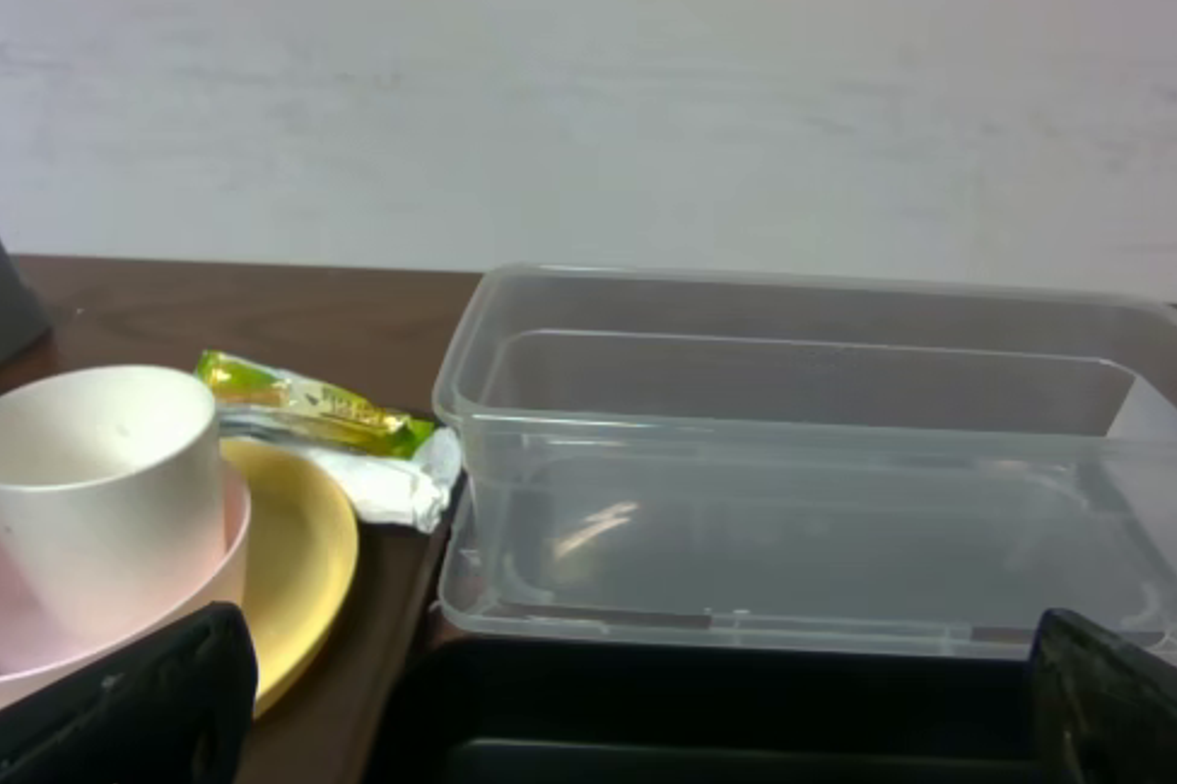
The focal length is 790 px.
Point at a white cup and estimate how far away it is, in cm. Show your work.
Position in the image: (88, 452)
Edges: (49, 379), (184, 594)
Apparent span = √((184 - 49)² + (594 - 379)²) = 254 px
Actual span ≈ 9.0 cm
Distance = focal length × actual span / apparent span = 790 × 9.0 / 254 = 28.0 cm
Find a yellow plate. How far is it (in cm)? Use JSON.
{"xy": [302, 563], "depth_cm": 31.2}
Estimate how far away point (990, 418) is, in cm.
38.9
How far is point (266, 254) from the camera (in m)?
0.608
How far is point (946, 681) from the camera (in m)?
0.272
